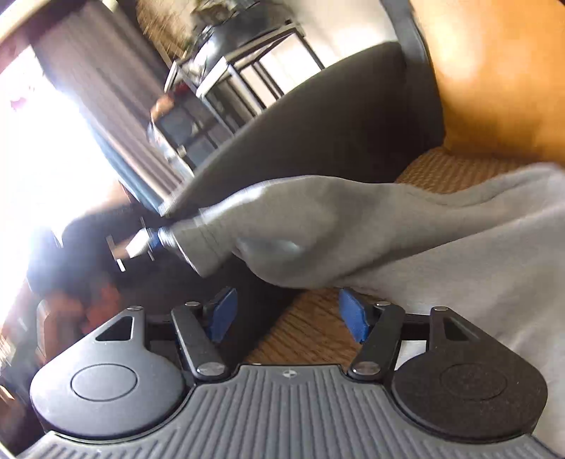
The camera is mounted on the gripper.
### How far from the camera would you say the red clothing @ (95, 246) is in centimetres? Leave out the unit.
red clothing not visible

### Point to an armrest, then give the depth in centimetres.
(335, 117), 46.9 cm

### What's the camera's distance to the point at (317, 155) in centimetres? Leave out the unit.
44.9

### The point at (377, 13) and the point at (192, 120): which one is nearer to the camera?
point at (377, 13)

